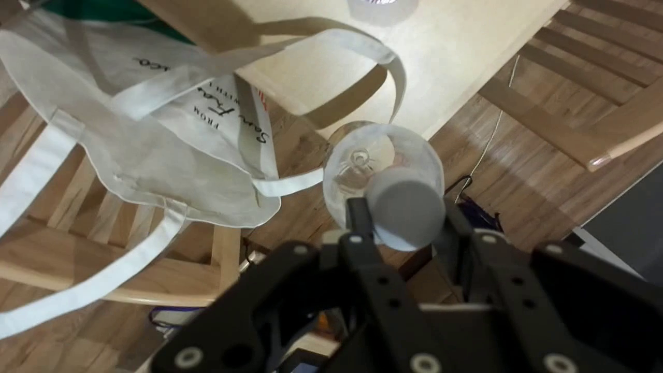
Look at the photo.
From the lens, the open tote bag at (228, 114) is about 0.519 meters away.
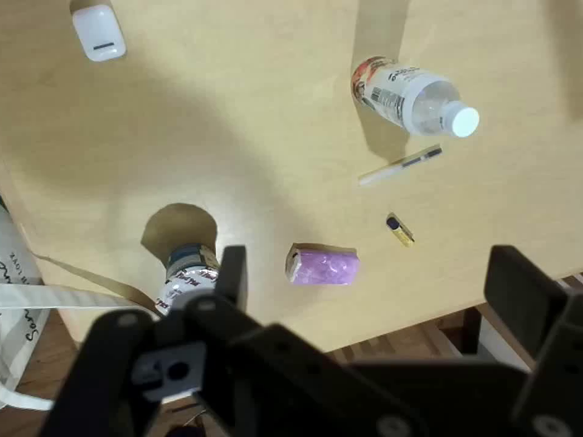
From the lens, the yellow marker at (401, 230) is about 0.740 meters away.
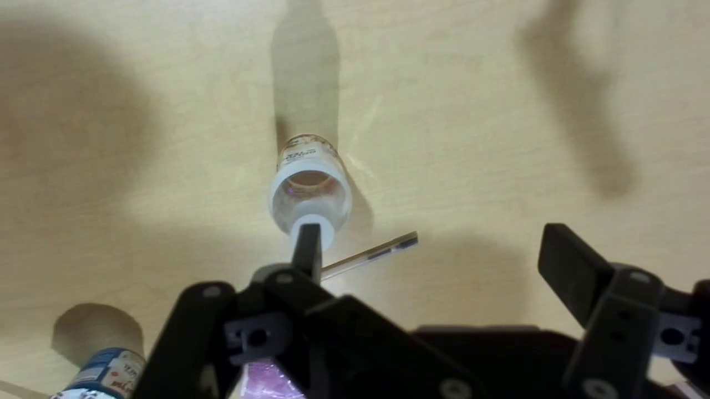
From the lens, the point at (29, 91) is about 0.403 meters away.
